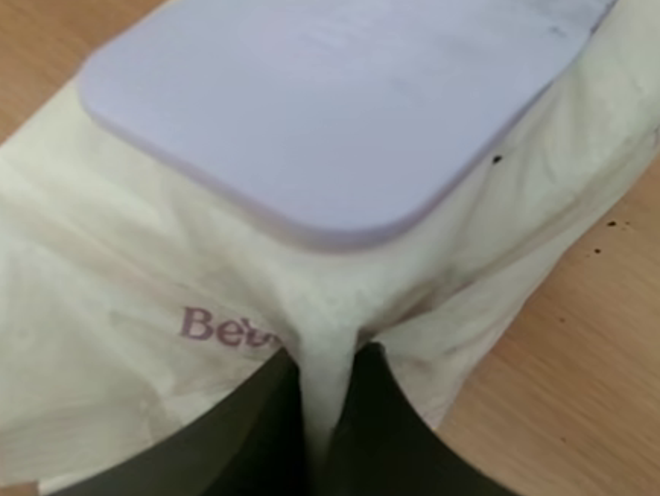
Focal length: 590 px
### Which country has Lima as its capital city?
Lima is the capital of Peru.

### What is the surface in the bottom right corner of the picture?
It is a light brown surface with a wood grain look.

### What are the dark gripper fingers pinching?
They are pinching a fold of soft, whitish packaging.

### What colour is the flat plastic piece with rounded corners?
It is a pale lavender colour.

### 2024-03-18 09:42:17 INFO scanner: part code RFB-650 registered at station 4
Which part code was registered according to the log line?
RFB-650

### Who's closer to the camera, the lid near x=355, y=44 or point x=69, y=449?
The lid near x=355, y=44

